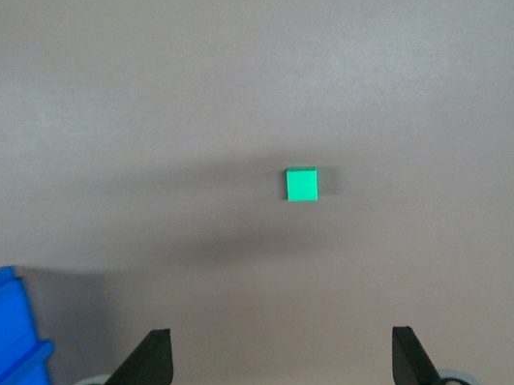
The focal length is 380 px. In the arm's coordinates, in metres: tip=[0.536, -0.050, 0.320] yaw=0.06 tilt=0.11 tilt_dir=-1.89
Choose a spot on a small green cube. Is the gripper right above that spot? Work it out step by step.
Small green cube: at (301, 179)
Where the gripper would land: (305, 196)
Gap right in the picture ≈ -0.005 m
Gap up in the picture ≈ 0.020 m
Picture right, in the arm's axes = (cos(yaw), sin(yaw)) = (cos(0.06), sin(0.06)) = (0.998, 0.060)
Picture up, in the arm's axes = (-sin(yaw), cos(yaw)) = (-0.060, 0.998)
Move = gap right × picture right + gap up × picture up = -0.005 × (0.998, 0.060) + 0.020 × (-0.060, 0.998) = (-0.006, 0.020) m
New position = tip + move = (0.536, -0.050) + (-0.006, 0.020) = (0.530, -0.030) m
Distance to move = √((-0.006)² + 0.020²) = 0.021 m
Lined up (within 0.02 m)? 0.021 ≥ 0.02, so no
